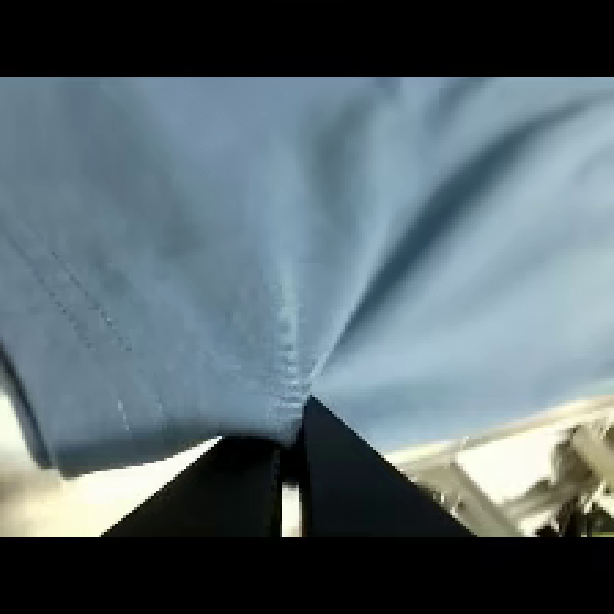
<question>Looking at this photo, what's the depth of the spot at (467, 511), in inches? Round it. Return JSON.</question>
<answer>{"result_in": 16}</answer>
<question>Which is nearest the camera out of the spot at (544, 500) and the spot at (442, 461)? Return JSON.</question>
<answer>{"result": "spot at (442, 461)"}</answer>
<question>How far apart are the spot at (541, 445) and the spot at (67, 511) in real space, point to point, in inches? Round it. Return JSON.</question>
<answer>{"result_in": 15}</answer>
